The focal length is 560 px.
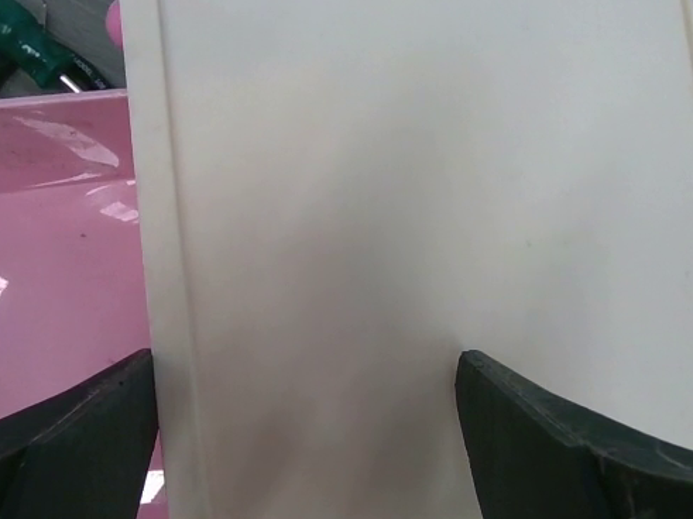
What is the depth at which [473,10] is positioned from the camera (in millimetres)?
164

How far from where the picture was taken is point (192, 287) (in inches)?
5.46

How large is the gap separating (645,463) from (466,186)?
0.318 feet

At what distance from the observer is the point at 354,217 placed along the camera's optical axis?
0.150m

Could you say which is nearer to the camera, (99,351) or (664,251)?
(664,251)

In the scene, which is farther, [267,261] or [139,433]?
[267,261]

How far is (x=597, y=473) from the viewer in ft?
0.243

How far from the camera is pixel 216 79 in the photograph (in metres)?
0.147

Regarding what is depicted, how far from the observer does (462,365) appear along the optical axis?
0.461ft

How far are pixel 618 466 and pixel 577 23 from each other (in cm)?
14.1

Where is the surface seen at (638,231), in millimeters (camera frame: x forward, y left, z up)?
(165, -84, 8)

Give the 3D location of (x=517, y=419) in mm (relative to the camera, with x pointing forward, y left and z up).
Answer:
(102, -31, -30)

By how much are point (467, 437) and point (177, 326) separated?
0.253ft

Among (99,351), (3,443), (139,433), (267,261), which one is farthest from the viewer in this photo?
(99,351)

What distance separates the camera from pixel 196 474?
5.21 inches

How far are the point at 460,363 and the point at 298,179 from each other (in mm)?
64

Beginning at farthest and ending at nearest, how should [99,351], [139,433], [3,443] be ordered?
[99,351] > [139,433] > [3,443]

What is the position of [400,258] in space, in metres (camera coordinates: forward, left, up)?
(0.151, -0.014, 0.000)

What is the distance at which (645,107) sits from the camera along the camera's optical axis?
170mm

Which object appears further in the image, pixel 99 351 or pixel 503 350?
pixel 99 351

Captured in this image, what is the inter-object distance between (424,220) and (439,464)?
6.5 cm

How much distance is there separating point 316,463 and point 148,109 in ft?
0.330

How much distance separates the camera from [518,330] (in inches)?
6.07
